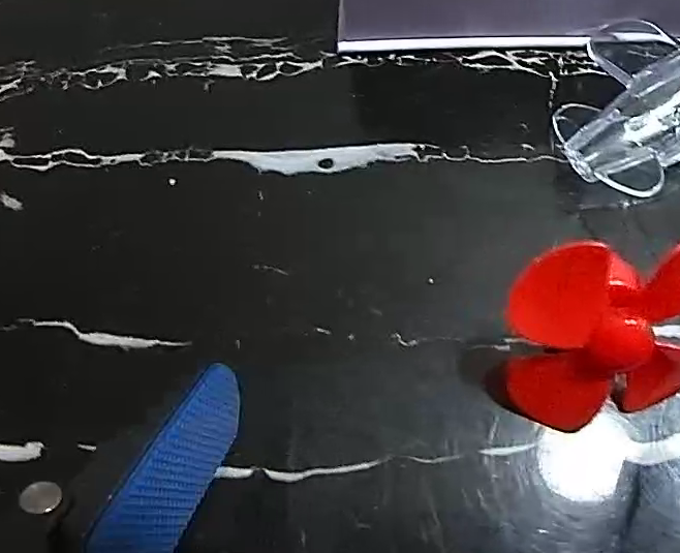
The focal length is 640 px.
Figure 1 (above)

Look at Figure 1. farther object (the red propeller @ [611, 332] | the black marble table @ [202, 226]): the black marble table
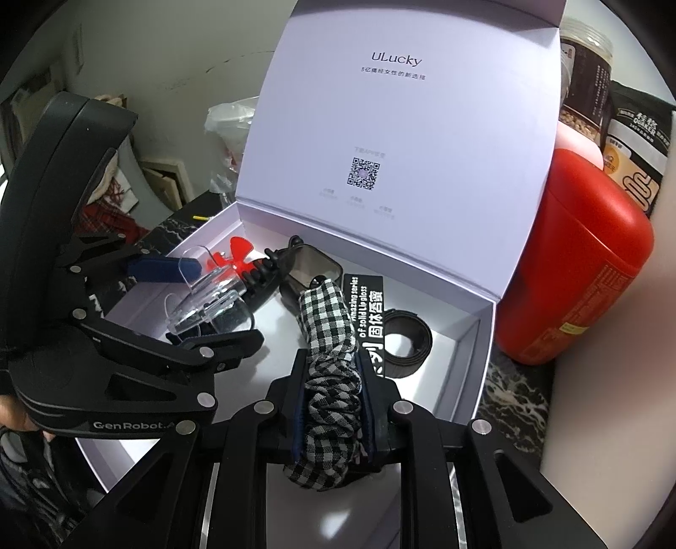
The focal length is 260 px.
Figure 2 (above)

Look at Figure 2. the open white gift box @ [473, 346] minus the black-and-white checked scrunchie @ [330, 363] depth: 4.8 centimetres
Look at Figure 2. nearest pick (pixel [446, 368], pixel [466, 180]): pixel [466, 180]
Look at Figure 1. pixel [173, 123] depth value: 18.8 centimetres
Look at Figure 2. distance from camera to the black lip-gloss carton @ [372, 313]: 15.1 centimetres
